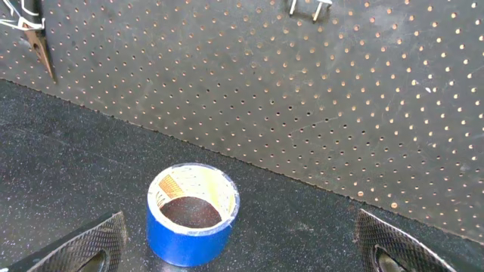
<question>Tell me how much farther the gripper must advance to line up with the blue tape seen at column 193, row 205. Measure in inches. Format: JSON</question>
<answer>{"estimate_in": 5.7}</answer>
<question>Does reaching the blue tape seen at column 193, row 205 mean moving the hand left or right? Format: JSON</question>
<answer>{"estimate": "left"}</answer>
